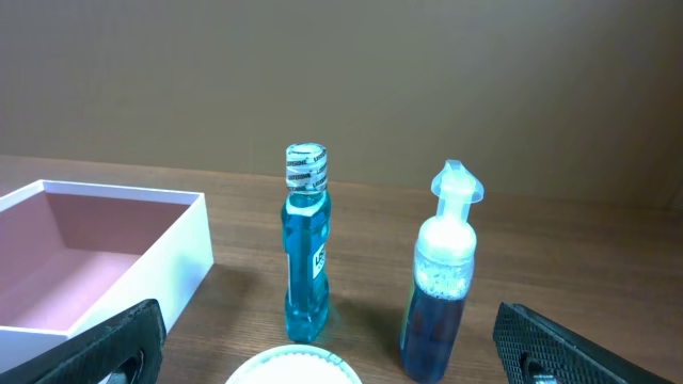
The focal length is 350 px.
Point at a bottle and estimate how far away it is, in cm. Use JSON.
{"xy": [446, 238], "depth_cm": 24.6}
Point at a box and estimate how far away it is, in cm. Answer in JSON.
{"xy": [105, 244], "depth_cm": 41.0}
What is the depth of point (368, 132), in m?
0.594
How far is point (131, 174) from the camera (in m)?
0.624
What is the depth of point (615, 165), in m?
0.579
